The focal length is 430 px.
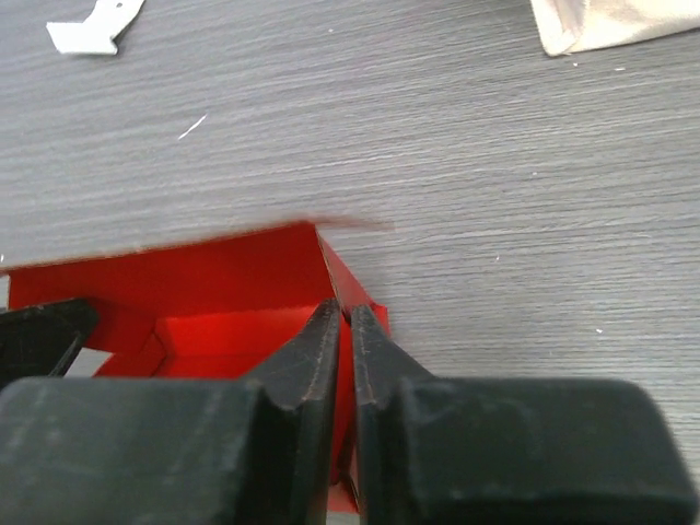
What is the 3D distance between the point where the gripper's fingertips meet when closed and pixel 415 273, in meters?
0.073

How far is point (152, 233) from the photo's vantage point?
10.37 inches

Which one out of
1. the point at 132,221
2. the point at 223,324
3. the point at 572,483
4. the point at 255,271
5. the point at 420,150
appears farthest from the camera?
the point at 132,221

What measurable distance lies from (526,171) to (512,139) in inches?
0.81

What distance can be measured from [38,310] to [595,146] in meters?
0.255

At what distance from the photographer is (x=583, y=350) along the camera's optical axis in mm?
182

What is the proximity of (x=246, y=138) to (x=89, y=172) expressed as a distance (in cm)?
12.1

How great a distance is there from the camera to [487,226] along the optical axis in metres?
0.211

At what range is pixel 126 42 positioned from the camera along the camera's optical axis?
1.099 ft

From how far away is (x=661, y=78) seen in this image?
0.705 feet

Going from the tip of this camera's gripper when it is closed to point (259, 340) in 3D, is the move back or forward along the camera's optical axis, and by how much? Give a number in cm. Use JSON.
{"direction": "forward", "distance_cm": 5.6}

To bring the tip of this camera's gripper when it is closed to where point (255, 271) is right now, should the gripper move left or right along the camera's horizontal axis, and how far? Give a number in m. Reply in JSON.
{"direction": "left", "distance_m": 0.034}

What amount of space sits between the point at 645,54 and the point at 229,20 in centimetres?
26.9

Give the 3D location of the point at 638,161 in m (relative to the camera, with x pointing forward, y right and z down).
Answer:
(0.204, 0.138, -0.048)

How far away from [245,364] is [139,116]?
0.206m

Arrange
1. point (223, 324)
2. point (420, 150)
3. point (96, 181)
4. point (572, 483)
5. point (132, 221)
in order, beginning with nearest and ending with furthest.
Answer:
point (572, 483) → point (223, 324) → point (420, 150) → point (132, 221) → point (96, 181)

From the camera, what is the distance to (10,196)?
30.9cm

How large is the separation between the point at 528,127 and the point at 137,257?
19.7 centimetres

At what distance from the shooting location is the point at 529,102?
9.00 inches

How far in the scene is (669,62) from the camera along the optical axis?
0.710ft

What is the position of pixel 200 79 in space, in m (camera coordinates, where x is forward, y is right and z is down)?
(0.299, -0.106, -0.128)

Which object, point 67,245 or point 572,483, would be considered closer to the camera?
point 572,483

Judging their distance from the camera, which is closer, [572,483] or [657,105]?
[572,483]

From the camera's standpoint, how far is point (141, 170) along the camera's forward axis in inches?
11.19

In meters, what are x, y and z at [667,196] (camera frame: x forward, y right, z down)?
(0.195, 0.145, -0.030)

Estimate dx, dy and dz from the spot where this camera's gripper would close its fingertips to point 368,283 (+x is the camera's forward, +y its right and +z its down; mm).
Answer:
(68, 11, -7)

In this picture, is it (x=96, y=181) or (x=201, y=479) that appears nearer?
(x=201, y=479)
